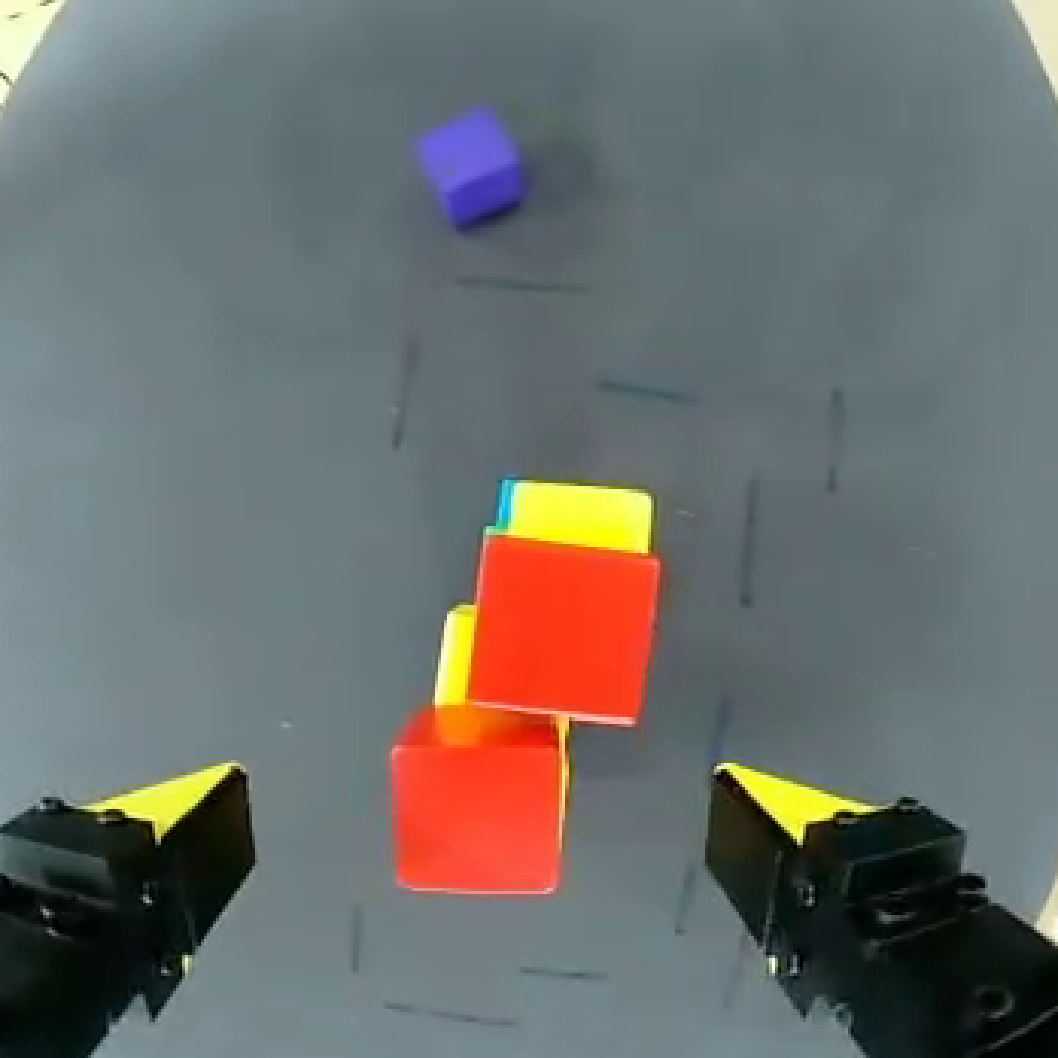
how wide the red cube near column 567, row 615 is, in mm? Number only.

29

